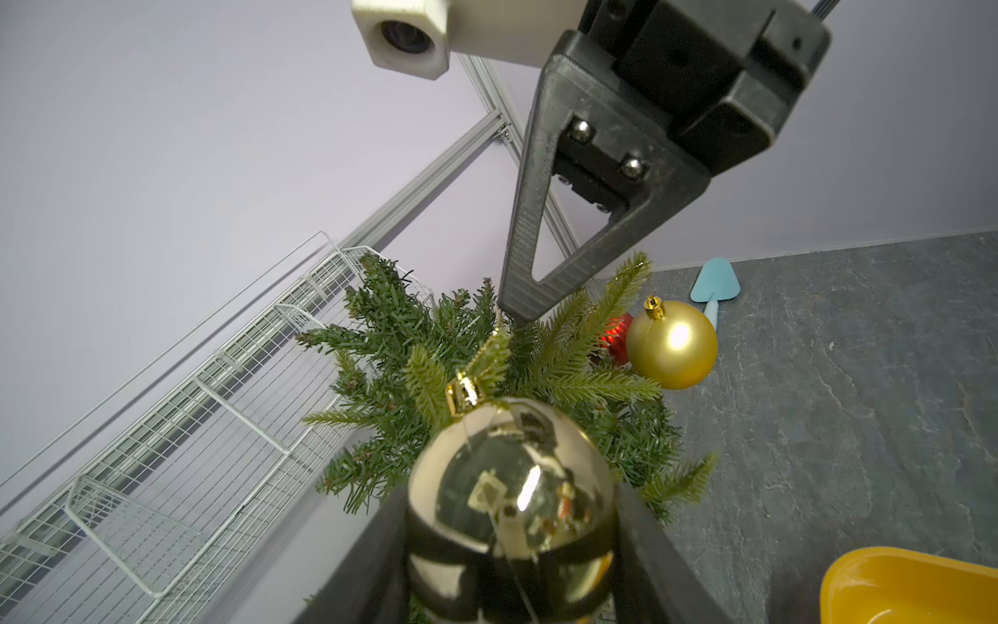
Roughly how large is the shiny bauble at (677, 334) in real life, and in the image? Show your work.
Actual size ≈ 5.1 cm
Opposite edges: (654, 379), (692, 307)
Size in pixels = sqrt((692 - 654)^2 + (379 - 307)^2) = 81 px
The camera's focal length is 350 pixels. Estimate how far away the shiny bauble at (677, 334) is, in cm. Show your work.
Depth = focal length * actual size / size in pixels = 350 * 5.1 / 81 = 22.0 cm
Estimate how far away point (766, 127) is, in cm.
8.9
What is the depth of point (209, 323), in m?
0.417
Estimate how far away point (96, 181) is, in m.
0.361
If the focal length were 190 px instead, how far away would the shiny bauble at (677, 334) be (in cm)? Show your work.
Depth = focal length * actual size / size in pixels = 190 * 5.1 / 81 = 12.0 cm
